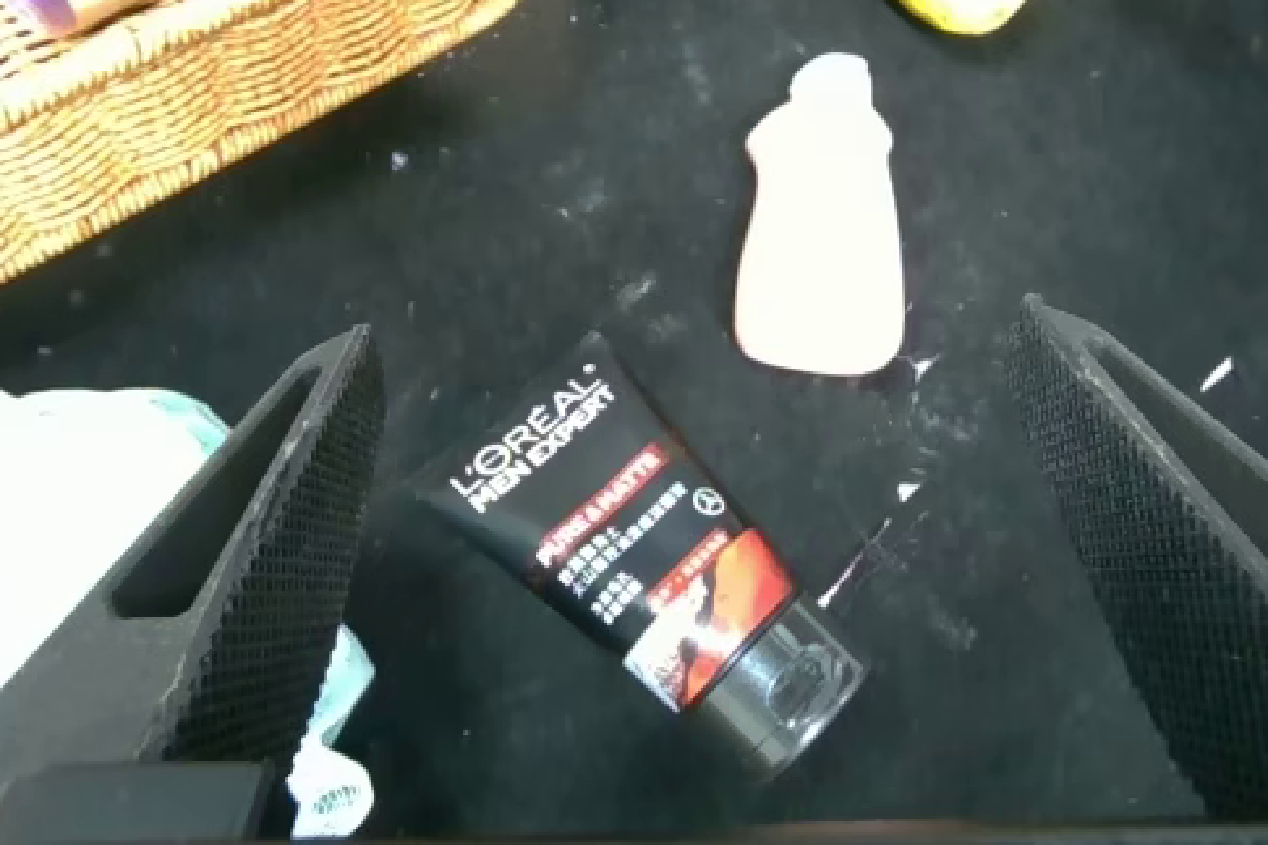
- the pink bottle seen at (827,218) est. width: 5.0 cm
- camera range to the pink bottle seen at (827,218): 27.5 cm
